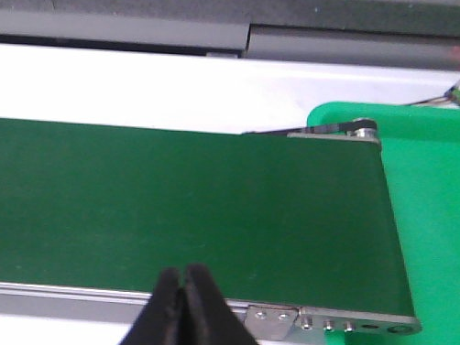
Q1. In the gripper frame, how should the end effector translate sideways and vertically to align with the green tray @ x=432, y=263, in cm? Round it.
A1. The gripper should go 21 cm to the right and 14 cm down.

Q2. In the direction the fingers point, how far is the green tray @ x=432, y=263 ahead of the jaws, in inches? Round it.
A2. 10 in more.

